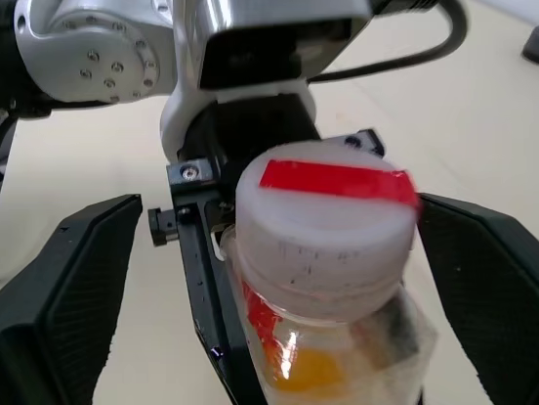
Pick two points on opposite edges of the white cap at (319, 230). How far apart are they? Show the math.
Actual size ≈ 3.9 cm
Opposite edges: (236, 214), (409, 248)
Apparent size = sqrt((409 - 236)^2 + (248 - 214)^2) = 176 px
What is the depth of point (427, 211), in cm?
8.9
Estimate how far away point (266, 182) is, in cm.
9.1
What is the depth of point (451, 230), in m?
0.082
